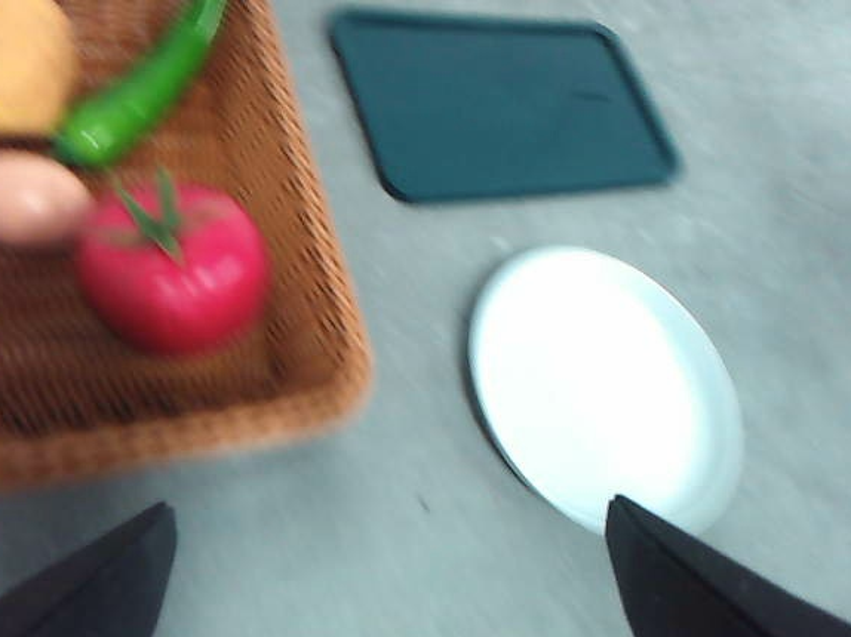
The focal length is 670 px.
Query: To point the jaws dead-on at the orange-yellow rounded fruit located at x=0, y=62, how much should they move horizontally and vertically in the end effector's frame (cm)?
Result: left by 18.3 cm, up by 8.9 cm
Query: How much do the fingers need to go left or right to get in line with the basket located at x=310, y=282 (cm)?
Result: left by 4.3 cm
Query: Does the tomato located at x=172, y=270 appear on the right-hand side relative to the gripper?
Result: no
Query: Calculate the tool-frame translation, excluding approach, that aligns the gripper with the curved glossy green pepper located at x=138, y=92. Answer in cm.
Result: left by 13.6 cm, up by 7.7 cm
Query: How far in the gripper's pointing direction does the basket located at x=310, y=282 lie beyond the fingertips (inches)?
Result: 8.8 in
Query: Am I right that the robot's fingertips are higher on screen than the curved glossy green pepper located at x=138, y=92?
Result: no
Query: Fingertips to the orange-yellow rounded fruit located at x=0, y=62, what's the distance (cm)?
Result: 31.1 cm
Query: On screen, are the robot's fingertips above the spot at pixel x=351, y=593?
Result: yes
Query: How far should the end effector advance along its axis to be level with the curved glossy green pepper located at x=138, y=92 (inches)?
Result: 11.0 in
